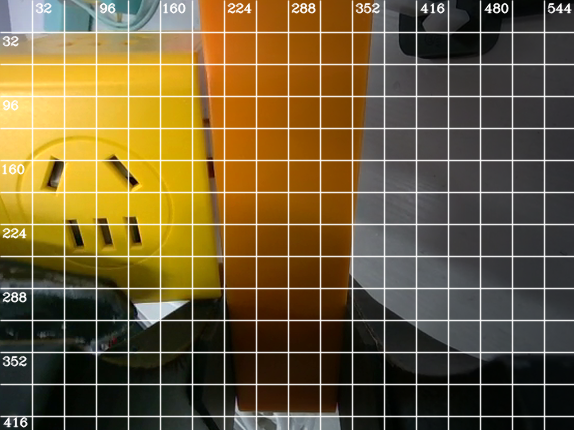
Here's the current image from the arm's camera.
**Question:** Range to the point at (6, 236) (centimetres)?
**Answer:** 8.8 cm.

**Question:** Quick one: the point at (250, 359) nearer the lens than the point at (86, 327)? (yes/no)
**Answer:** No.

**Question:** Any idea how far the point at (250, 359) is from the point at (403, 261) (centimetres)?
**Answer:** 11.8 cm.

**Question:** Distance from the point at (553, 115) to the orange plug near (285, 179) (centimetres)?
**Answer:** 12.1 cm.

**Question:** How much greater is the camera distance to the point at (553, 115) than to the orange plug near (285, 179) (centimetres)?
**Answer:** 6.2 cm.

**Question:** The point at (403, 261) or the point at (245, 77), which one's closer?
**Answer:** The point at (245, 77).

